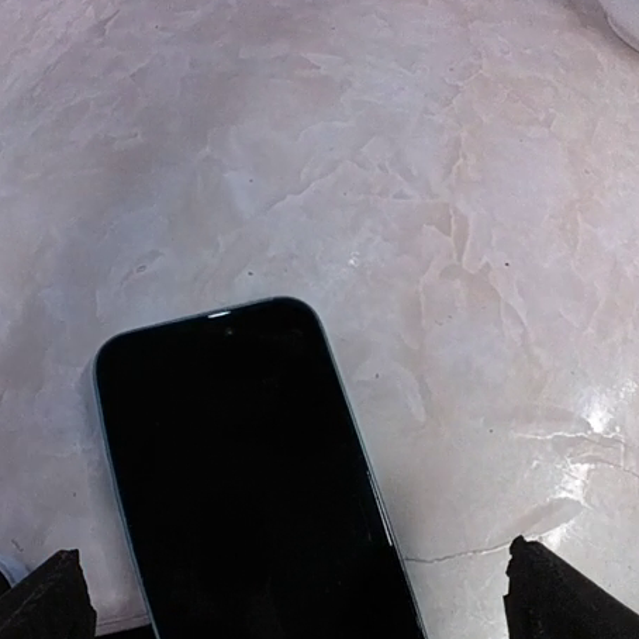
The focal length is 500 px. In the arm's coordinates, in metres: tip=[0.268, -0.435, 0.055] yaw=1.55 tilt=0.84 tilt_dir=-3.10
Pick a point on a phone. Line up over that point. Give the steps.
Phone: pixel (269, 566)
Spot straight below the gripper: (305, 566)
Error right in the image ~ -0.010 m
Error up in the image ~ 0.000 m
Image right, in the arm's axes = (cos(yaw), sin(yaw)) = (cos(1.55), sin(1.55)) = (0.021, 1.000)
Image up, in the arm's axes = (-sin(yaw), cos(yaw)) = (-1.000, 0.021)
Move = error right * image right + error up * image up = -0.010 * (0.021, 1.000) + 0.000 * (-1.000, 0.021) = (0.000, -0.010) m
New position = tip + move = (0.268, -0.435) + (0.000, -0.010) = (0.268, -0.445) m
Distance to move = sqrt(0.000**2 + (-0.010)**2) = 0.010 m
Lined up to begin with (within 0.02 m)? 0.010 < 0.02, so yes
